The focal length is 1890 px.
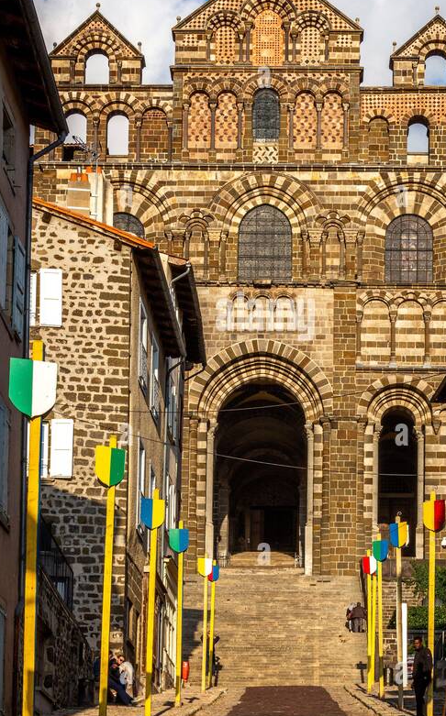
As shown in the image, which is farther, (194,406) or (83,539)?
(194,406)

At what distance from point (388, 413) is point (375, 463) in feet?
6.92

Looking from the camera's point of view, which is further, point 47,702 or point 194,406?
point 194,406

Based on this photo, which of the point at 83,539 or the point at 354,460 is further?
the point at 354,460

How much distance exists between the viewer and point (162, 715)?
26835mm

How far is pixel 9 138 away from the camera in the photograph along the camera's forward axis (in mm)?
26293

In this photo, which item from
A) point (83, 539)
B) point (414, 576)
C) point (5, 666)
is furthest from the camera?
point (414, 576)

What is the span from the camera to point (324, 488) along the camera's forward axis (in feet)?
192

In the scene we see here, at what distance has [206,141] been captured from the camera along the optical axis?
61345 mm

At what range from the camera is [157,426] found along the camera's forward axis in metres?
42.7

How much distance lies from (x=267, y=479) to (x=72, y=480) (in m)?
32.5

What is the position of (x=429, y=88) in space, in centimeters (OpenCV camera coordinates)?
(670, -874, 6118)

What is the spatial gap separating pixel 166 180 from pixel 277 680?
2212cm

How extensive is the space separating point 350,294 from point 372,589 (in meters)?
22.8

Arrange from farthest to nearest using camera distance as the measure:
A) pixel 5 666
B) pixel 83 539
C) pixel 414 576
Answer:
pixel 414 576 > pixel 83 539 > pixel 5 666

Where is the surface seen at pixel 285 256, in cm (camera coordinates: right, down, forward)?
(201, -325, 6038)

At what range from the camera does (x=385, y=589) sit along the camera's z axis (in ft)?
178

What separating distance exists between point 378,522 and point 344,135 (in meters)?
12.7

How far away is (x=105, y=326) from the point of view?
36.8 metres

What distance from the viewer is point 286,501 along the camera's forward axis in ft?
223

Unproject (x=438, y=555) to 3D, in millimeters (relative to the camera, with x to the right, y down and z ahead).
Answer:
(6521, 5979, 57208)

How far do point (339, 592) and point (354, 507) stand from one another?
16.7ft

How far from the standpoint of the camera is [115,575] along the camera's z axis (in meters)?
35.6
